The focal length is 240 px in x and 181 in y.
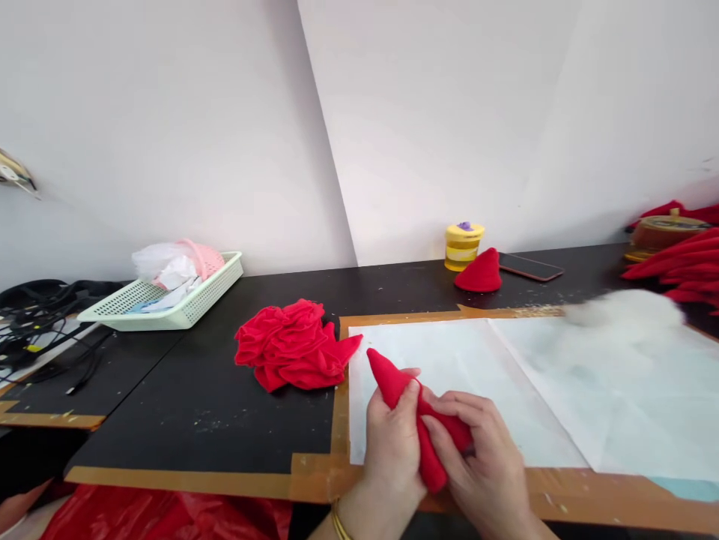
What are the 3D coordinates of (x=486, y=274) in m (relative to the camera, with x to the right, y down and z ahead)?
(0.267, 0.013, 0.534)

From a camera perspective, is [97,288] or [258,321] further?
[97,288]

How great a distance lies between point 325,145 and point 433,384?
63.3cm

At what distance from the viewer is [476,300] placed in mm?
542

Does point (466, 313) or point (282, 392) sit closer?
point (282, 392)

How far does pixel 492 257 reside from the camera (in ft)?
1.66

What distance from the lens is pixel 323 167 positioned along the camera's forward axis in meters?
0.54

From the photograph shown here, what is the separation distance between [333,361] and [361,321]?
14.9 cm

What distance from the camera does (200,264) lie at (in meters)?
0.58

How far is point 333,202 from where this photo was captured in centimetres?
60.0

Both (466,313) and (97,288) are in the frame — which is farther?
(97,288)

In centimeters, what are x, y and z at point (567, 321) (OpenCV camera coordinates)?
(34.0, 11.3, 42.9)

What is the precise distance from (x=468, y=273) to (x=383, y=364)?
372 millimetres

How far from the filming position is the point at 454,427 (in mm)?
230

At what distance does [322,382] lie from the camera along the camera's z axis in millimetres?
359

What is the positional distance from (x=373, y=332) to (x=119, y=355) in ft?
1.95

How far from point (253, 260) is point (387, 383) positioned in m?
0.66

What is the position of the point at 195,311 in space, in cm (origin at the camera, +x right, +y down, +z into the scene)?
(-40.7, 13.6, 54.2)

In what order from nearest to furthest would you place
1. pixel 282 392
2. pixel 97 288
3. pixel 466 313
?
pixel 282 392
pixel 466 313
pixel 97 288

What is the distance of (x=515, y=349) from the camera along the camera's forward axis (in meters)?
0.41

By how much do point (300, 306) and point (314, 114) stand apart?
50.6 centimetres

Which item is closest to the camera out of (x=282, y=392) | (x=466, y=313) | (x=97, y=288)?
(x=282, y=392)

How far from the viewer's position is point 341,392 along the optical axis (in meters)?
0.36
